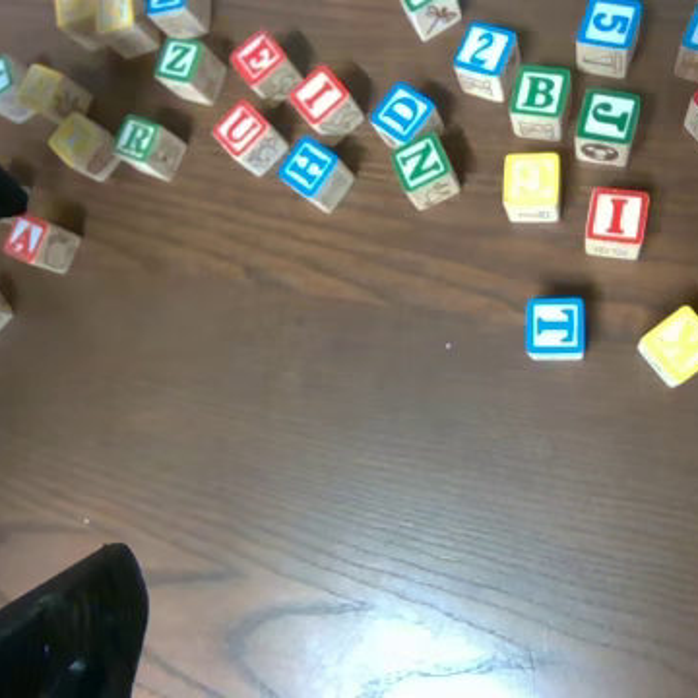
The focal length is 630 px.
width of the yellow block at 534,167 ... 30 mm
depth of the yellow block at 534,167 ... 349 mm
